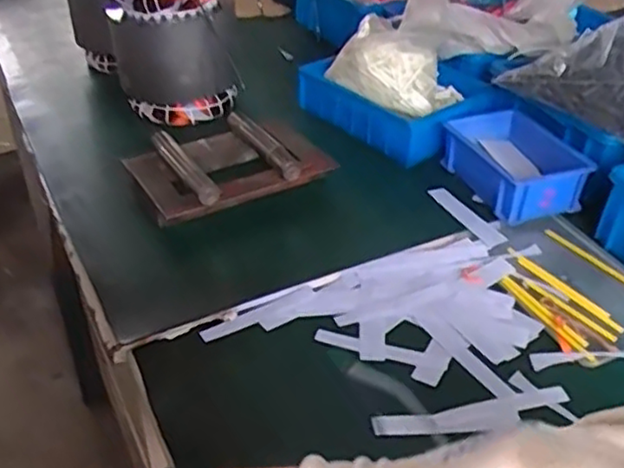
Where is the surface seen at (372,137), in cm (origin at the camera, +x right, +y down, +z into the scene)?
(7.1, -11.5, 81.5)

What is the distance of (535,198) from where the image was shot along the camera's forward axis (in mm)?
684

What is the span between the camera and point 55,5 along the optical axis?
3.959 ft

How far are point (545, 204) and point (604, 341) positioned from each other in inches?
6.56

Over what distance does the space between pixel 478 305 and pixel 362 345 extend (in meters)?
0.117

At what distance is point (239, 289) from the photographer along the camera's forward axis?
1.996ft

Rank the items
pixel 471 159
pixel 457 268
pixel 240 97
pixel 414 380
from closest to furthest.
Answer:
1. pixel 414 380
2. pixel 457 268
3. pixel 471 159
4. pixel 240 97

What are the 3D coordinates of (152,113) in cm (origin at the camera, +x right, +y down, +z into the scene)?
(-21.2, -16.0, 88.8)

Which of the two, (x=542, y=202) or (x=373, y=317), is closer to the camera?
(x=373, y=317)

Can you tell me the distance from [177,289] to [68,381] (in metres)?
1.122

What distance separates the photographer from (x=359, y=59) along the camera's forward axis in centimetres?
82.8

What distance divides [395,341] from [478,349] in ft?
0.226

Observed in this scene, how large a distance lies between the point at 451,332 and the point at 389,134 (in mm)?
289

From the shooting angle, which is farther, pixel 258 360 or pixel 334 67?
pixel 334 67

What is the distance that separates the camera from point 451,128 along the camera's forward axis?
781 mm

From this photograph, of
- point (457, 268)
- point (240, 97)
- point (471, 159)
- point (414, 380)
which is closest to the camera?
point (414, 380)

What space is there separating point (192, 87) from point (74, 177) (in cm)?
22.3

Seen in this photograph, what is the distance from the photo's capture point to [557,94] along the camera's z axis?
71.1 centimetres

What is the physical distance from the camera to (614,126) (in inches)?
26.51

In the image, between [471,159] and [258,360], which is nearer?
[258,360]

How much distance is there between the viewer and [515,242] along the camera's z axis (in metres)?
0.687

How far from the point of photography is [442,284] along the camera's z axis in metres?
0.635

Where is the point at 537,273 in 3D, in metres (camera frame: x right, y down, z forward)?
(0.214, 0.037, 0.659)
